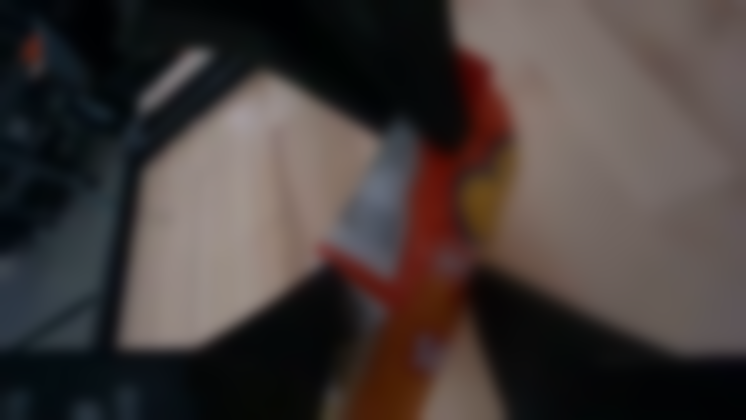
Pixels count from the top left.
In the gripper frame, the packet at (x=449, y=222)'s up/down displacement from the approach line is 2.1 cm up.
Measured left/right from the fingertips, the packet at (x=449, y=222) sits 0.8 cm right.
